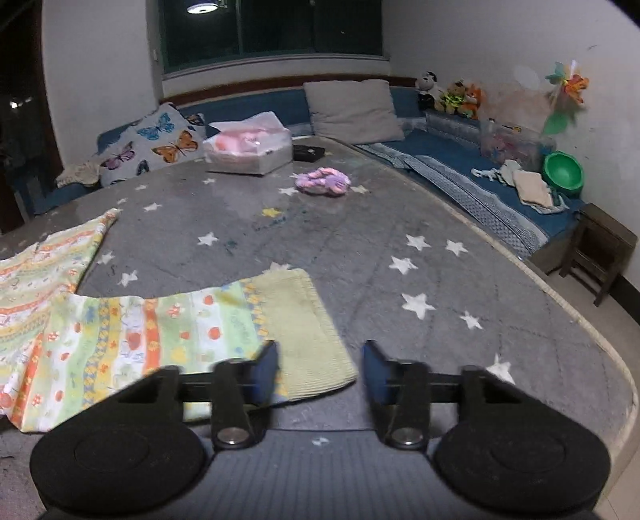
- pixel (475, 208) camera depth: 1.05 meters
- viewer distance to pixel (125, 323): 0.19 meters
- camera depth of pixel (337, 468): 0.05 meters
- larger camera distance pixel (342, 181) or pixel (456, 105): pixel (456, 105)
